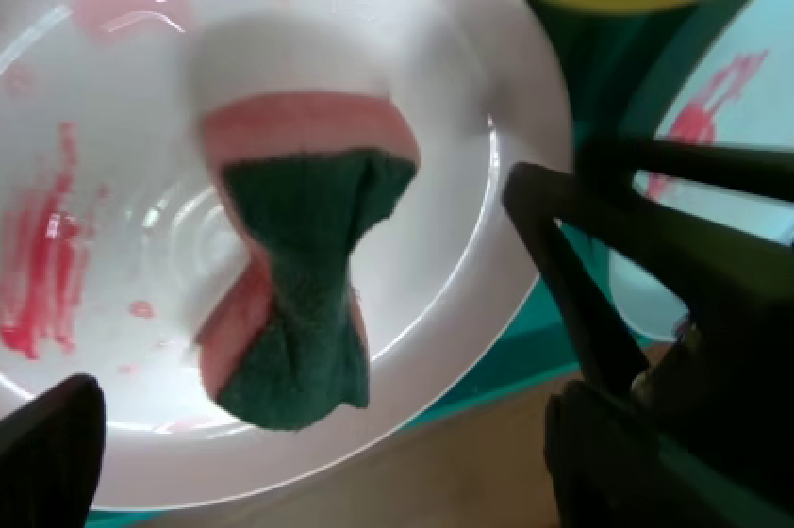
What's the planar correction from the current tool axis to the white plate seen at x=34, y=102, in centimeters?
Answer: Left 6.4 centimeters, then up 3.0 centimeters.
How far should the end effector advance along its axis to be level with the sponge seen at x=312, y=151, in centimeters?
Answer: 5.8 centimeters.
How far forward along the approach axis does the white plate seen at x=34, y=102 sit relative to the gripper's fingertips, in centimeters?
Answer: 5.9 centimeters.
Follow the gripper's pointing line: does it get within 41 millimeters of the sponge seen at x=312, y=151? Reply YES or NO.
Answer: YES.
